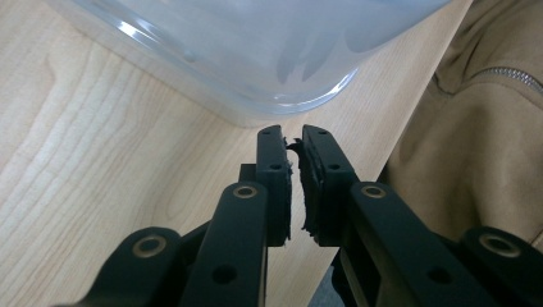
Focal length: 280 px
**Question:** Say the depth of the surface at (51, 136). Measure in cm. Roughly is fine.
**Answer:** It's 19 centimetres away.

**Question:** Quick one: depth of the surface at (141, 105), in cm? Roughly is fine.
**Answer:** Its depth is about 20 centimetres.

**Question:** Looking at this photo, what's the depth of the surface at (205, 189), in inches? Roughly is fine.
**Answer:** 8 inches, roughly.

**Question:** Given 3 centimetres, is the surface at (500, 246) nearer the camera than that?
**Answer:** No

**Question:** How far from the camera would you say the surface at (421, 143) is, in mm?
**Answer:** Roughly 242 millimetres.

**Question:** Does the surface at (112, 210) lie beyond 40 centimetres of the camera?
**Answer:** No

